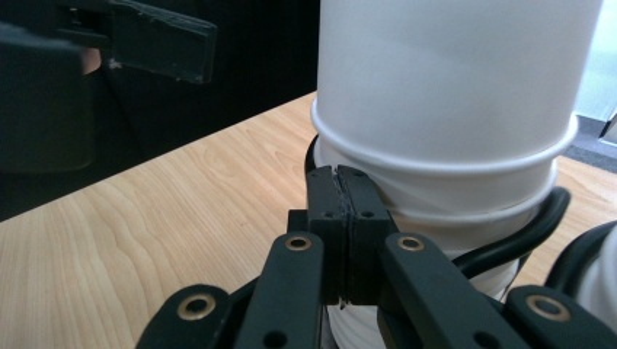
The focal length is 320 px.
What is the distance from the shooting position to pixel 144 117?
104.8 cm

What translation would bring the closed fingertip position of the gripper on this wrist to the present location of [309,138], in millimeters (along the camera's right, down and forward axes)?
(-7, -50, 276)

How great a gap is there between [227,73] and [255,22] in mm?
199

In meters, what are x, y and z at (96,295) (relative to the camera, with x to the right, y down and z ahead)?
(-0.163, 0.094, 0.243)

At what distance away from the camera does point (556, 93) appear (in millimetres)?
67

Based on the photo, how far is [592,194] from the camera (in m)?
0.273

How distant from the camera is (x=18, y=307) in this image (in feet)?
0.796

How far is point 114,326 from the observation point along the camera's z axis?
0.222 metres

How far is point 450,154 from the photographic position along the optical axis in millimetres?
72

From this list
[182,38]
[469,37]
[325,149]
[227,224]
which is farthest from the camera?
[227,224]

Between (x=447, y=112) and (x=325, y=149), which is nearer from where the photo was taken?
(x=447, y=112)

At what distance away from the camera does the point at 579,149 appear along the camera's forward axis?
1305 mm

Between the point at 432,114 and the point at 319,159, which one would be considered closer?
the point at 432,114

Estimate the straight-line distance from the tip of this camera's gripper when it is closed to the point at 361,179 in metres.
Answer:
0.030

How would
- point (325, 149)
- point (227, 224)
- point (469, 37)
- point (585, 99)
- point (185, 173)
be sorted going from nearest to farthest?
point (469, 37) → point (325, 149) → point (227, 224) → point (185, 173) → point (585, 99)

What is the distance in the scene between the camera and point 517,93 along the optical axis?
6.4 centimetres

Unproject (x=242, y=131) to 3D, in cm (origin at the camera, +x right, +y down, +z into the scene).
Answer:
(-8.7, -5.7, 42.2)

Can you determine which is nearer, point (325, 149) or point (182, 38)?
point (325, 149)

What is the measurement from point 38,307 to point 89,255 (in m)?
0.050

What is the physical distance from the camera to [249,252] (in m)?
0.261

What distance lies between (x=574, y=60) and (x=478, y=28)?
2.4cm

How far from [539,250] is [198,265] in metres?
0.264

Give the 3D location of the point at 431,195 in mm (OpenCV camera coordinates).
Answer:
(30, 5, 77)

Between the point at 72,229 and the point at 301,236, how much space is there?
1.086 feet

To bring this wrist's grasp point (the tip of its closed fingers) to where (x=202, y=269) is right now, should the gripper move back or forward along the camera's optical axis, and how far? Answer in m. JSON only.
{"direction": "forward", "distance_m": 0.140}

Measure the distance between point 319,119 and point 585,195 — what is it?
0.297m

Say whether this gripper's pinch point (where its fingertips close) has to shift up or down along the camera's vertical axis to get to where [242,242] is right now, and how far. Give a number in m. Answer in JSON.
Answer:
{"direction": "down", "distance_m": 0.052}
